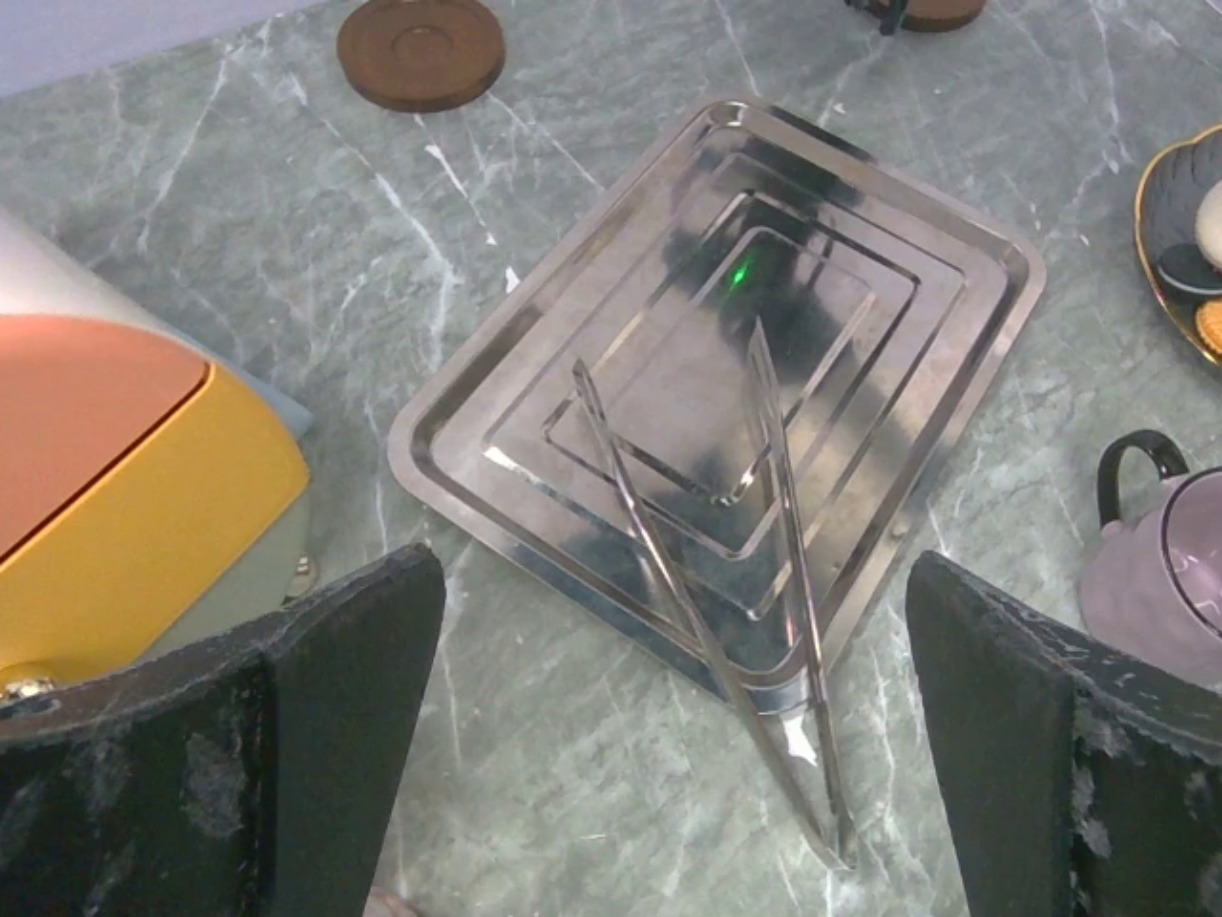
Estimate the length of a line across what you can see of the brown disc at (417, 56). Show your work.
Actual size ≈ 10.8 cm
Endpoints: (338, 56), (503, 56)
Size in the image = 503 - 338 = 165 px
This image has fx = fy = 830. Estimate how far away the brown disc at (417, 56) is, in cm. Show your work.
Distance from the camera = focal length * actual size / size in the image = 830 * 10.8 / 165 = 54.3 cm
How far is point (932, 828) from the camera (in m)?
0.381
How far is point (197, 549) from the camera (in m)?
0.291
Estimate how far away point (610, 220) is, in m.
0.510
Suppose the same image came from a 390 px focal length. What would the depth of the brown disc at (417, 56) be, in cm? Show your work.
Distance from the camera = focal length * actual size / size in the image = 390 * 10.8 / 165 = 25.5 cm
